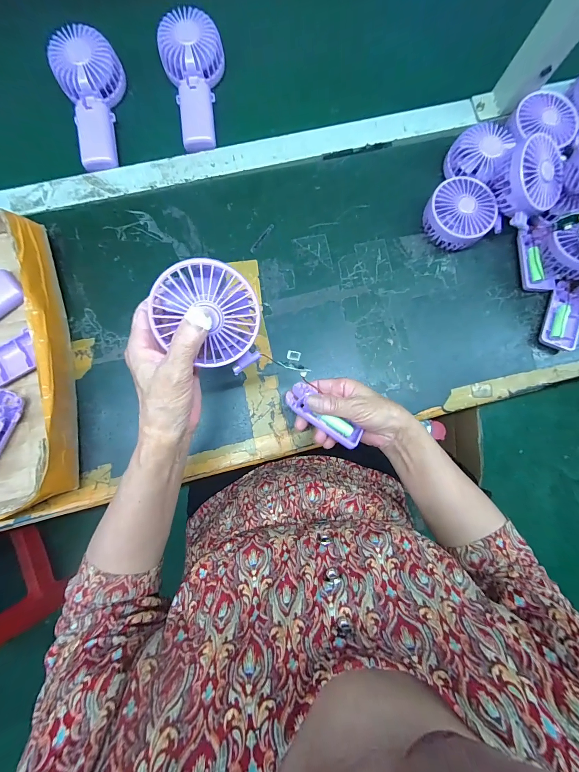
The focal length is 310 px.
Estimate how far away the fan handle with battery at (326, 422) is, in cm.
34.8
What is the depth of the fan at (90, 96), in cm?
41.7
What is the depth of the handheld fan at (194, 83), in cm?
42.6
